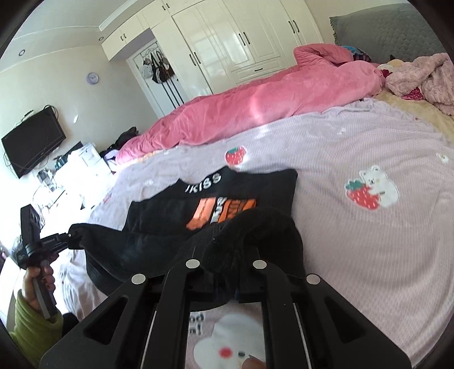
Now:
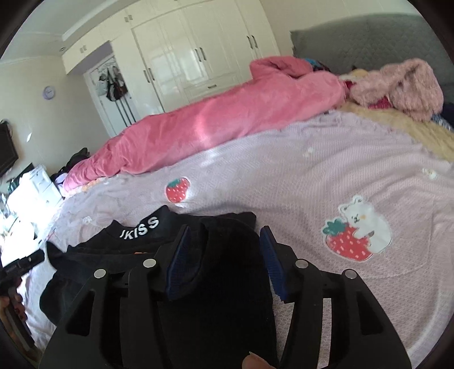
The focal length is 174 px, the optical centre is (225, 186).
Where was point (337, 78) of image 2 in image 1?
[374, 68]
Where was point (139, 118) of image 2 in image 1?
[187, 99]
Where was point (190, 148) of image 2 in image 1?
[245, 124]
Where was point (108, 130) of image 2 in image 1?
[155, 111]
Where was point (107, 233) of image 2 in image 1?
[172, 189]
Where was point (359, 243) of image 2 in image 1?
[372, 198]
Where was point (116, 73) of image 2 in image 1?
[160, 57]
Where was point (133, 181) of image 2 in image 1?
[193, 151]
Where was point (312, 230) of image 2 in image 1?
[337, 185]
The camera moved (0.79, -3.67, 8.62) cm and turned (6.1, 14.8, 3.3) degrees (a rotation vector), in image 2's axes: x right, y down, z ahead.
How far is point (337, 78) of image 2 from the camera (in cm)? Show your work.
Match in image 1: (374, 68)
Lens distortion: too large to triangulate
Depth by eye: about 53.3 cm
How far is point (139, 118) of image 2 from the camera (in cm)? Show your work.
Match in image 1: (187, 99)
Lens distortion: too large to triangulate
Depth by eye: about 284.6 cm
